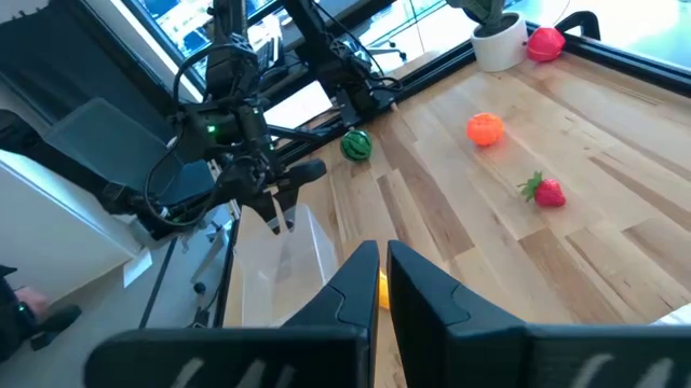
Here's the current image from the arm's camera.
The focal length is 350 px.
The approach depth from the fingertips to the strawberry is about 0.301 m.
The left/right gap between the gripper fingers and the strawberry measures 0.221 m to the right.
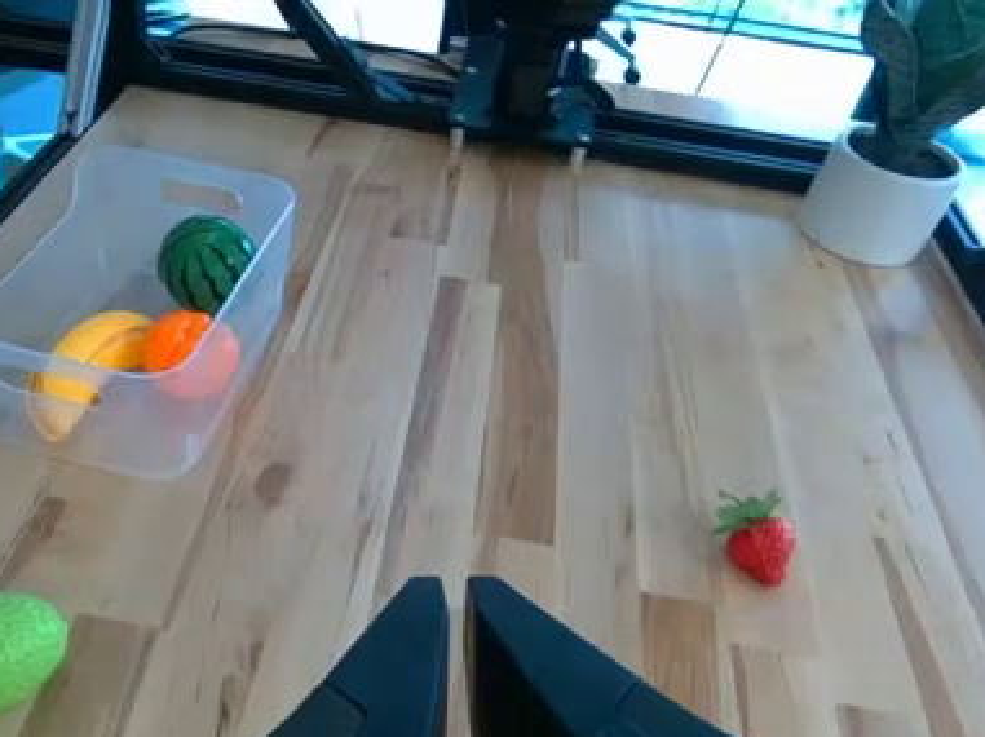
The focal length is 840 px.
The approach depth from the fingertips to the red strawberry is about 0.293 m.
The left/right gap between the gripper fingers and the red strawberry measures 0.187 m to the right.
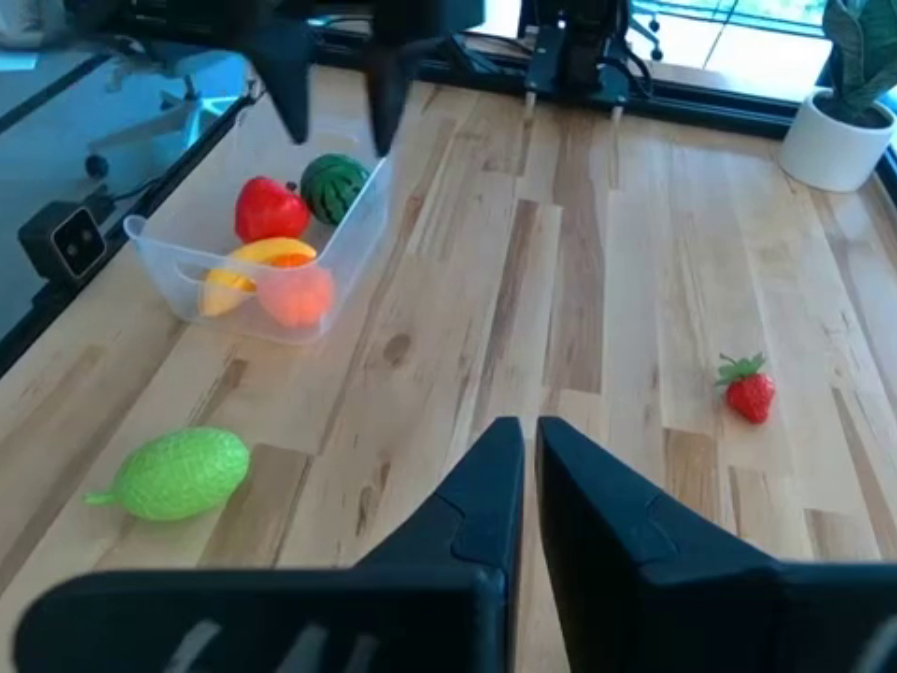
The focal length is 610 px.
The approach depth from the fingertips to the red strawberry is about 0.293 m.
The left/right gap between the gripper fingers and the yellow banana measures 0.175 m to the left.
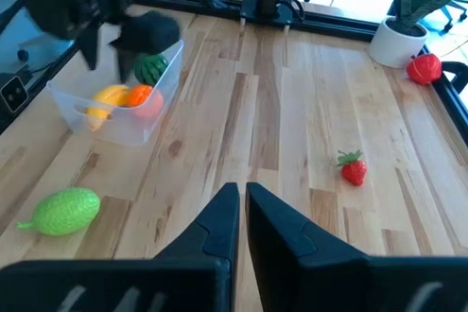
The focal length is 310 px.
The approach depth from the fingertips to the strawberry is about 0.293 m.
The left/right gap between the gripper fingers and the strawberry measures 0.187 m to the right.
